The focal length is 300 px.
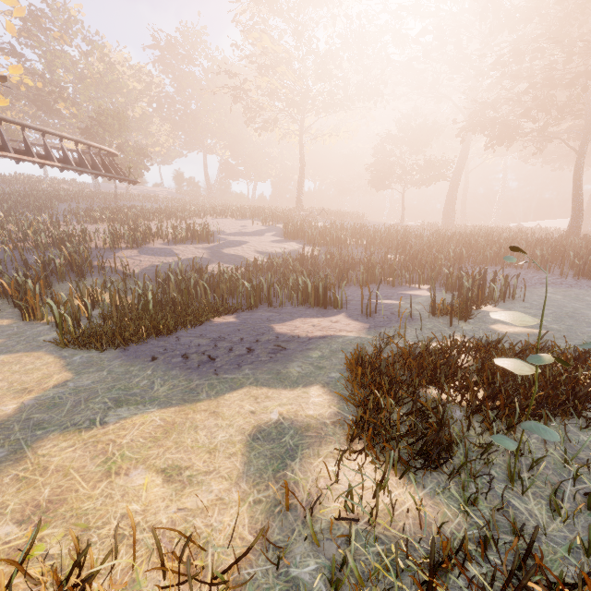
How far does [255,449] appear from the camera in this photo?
3.55 metres

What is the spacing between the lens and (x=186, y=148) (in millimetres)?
72875

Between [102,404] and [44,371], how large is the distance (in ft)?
7.47

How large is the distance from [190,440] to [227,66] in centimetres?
7630

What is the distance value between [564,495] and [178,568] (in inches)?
139

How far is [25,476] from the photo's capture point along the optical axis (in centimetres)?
317

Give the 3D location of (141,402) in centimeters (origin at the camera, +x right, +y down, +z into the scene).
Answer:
(-238, 165, 458)

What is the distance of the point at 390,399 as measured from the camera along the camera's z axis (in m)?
4.08

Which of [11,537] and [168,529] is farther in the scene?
[11,537]

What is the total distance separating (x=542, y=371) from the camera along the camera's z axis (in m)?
5.14

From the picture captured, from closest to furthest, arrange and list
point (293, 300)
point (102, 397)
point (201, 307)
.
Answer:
1. point (102, 397)
2. point (201, 307)
3. point (293, 300)

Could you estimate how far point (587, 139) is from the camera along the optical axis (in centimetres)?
2373

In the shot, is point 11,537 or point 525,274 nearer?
point 11,537

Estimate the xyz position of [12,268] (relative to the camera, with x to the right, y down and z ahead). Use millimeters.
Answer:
(-12601, -1213, 13156)

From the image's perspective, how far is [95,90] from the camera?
51594 mm

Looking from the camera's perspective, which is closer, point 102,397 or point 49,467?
point 49,467

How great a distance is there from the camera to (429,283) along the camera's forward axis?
47.4ft

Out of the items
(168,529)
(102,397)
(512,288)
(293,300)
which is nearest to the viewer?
(168,529)

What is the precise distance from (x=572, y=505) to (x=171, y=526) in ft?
12.1

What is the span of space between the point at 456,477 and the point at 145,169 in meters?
48.6

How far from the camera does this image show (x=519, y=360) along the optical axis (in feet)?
9.20

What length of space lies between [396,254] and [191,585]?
18.3m

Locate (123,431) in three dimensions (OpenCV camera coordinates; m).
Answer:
(-2.26, 1.79, 3.88)
